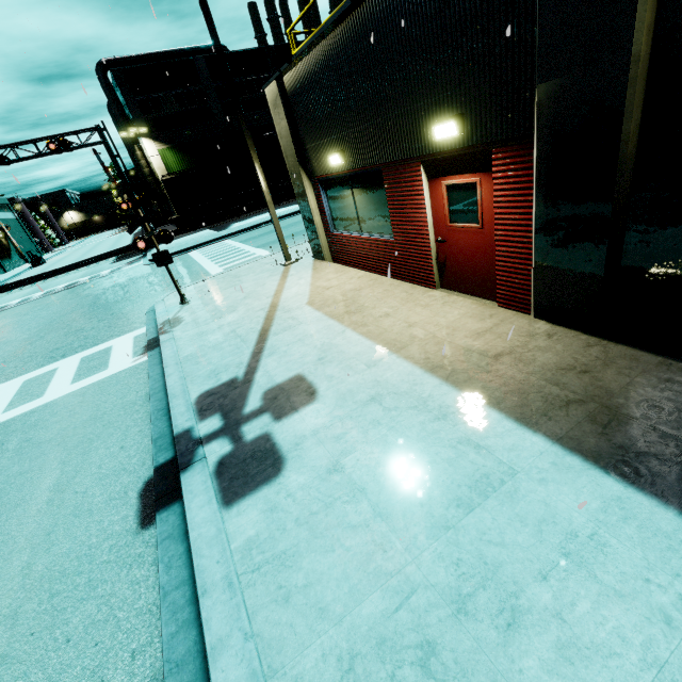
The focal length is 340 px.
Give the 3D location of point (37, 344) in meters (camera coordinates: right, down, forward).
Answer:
(-10.66, 0.13, 11.99)

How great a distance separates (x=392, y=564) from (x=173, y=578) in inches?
84.1

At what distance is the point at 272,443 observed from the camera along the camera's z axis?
4219mm

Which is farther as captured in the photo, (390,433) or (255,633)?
(390,433)

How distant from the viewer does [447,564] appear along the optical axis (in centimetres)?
259

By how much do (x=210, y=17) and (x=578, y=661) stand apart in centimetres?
1325

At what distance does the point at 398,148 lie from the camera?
20.9ft

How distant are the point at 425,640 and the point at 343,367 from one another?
350 cm

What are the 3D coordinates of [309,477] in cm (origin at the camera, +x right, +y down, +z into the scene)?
(-33, 145, 362)

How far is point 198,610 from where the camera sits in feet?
9.62

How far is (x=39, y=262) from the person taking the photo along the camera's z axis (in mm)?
48469

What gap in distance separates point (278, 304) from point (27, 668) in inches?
271

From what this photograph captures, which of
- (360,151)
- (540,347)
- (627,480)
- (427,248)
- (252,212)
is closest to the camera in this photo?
(627,480)

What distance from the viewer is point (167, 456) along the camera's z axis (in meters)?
4.81

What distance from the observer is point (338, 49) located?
6602 millimetres

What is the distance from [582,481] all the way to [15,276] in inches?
2261

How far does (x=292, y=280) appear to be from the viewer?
10062 mm

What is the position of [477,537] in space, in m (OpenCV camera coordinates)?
(1.08, 1.55, 2.70)

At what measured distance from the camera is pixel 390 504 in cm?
312

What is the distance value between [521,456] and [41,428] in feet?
27.1

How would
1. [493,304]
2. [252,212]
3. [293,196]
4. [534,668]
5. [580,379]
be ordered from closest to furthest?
[534,668] → [580,379] → [493,304] → [252,212] → [293,196]

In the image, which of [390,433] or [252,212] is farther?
[252,212]

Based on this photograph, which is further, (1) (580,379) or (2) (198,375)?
(2) (198,375)
